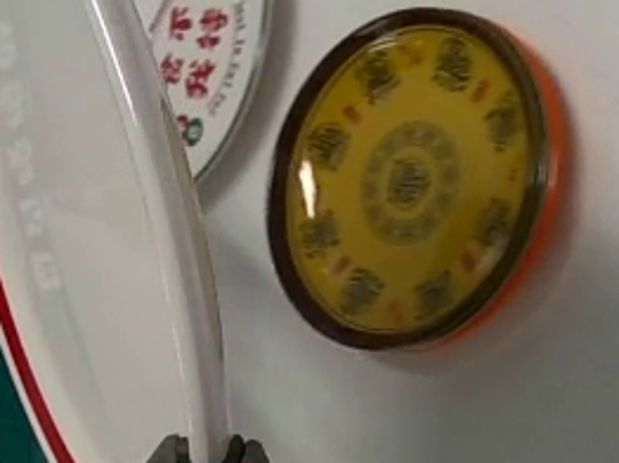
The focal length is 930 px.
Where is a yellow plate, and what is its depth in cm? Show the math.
Position in the image: (426, 133)
Edges: (394, 346), (441, 11)
Size in pixels = sqrt((441 - 394)^2 + (346 - 11)^2) = 338 px
Real size: about 14.6 cm
Depth = focal length * real size / size in pixels = 930 * 14.6 / 338 = 40.2 cm
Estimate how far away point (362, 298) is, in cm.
43.2
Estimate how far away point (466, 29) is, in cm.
38.6
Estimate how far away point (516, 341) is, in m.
0.384
